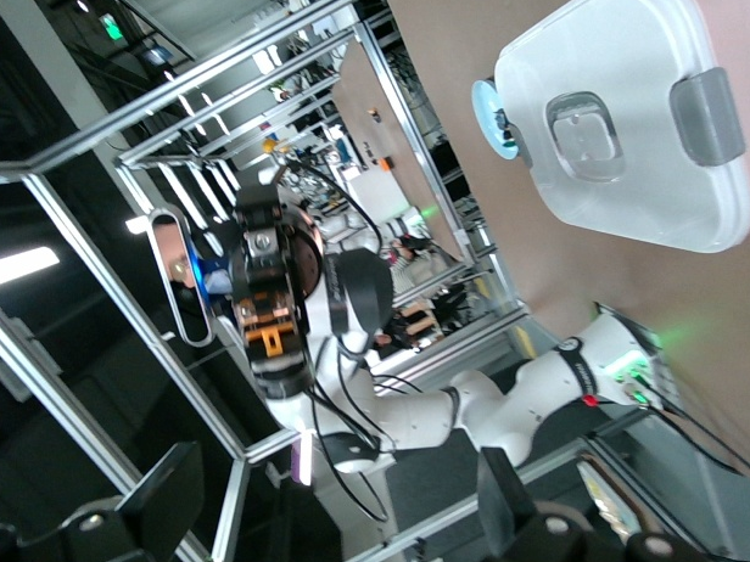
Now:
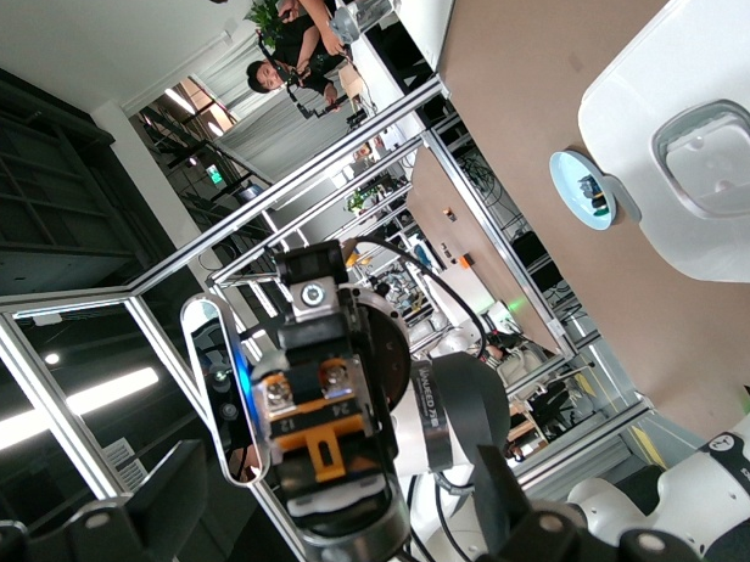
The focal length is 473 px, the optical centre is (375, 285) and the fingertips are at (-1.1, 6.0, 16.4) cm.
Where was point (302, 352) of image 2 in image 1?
[259, 286]
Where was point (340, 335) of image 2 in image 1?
[281, 274]
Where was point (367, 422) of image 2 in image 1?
[294, 324]
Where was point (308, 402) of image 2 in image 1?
[264, 315]
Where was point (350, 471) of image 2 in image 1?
[285, 351]
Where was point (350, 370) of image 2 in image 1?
[287, 298]
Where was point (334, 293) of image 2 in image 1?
[276, 241]
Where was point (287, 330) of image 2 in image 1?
[250, 270]
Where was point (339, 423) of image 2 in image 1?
[280, 327]
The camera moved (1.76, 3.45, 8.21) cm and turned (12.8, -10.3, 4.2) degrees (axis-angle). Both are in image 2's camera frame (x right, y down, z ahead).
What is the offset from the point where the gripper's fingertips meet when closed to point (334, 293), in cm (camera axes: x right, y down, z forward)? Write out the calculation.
Same point in image 1: (276, 241)
Lens distortion: small
Without the rotation = (276, 241) rotated by (-12.8, 10.3, -4.2) degrees = (363, 351)
Disparity in y = 351 - 293 = 58 px
Pixels from centre = 351 - 285 = 66 px
Depth = (focal length * move down - pixels from centre * move ahead) / disparity = (473 * 3.45 - 66 * 8.21) / 58 = (1631.85 - 541.86) / 58 = 1089.99 / 58 = 18.8 cm
Right of the camera = (x - centre x) * depth / focal length = (334 - 375) * 18.8 / 473 = -1.6 cm
Down from the camera = (y - centre y) * depth / focal length = (293 - 285) * 18.8 / 473 = 0.3 cm
From the fingertips = (right, down, depth) - fingertips = (-1.6, 0.3, 18.8) - (-1.1, 6.0, 16.4) = (-0.5, -5.7, 2.4) cm
If I closed now, would that point be between the fingertips? no
